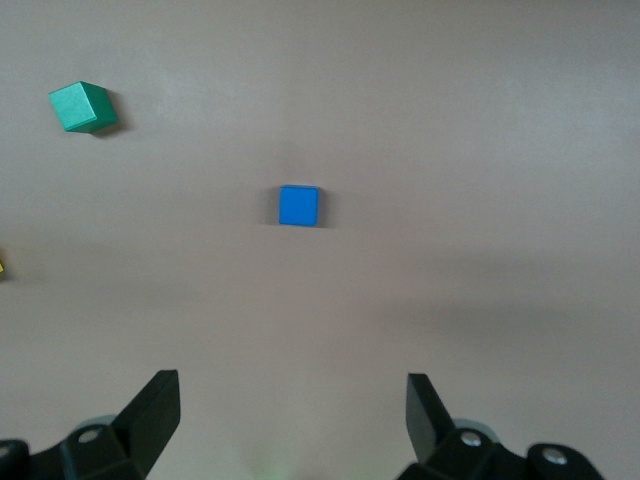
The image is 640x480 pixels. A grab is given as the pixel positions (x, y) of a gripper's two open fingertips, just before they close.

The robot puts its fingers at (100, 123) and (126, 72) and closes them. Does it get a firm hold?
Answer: No

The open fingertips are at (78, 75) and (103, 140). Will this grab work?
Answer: Yes

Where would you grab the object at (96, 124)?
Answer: [[84, 141], [87, 74]]

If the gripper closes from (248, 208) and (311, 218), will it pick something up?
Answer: No

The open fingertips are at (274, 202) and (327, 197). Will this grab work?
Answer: Yes

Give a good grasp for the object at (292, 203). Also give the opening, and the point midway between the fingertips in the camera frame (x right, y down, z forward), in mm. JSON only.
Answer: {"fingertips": [[275, 203], [325, 204]], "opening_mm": 69, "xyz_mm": [-30, -52, 533]}

